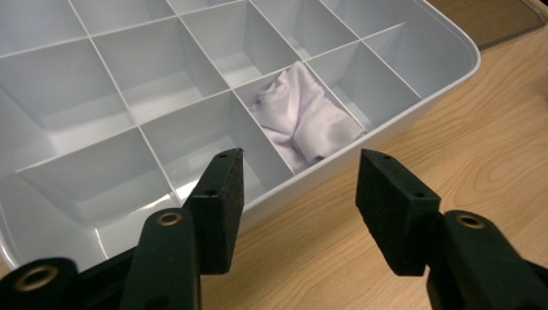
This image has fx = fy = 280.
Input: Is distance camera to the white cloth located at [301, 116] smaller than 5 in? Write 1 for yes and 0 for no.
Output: 0
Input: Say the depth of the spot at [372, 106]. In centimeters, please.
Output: I'd estimate 31.1 cm.
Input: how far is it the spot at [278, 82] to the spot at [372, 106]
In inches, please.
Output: 4.7 in or so.
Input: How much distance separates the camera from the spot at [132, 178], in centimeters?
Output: Looks like 23.4 cm.
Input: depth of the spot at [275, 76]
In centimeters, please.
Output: About 25.6 cm.
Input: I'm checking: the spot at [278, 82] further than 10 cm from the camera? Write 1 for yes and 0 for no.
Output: 1
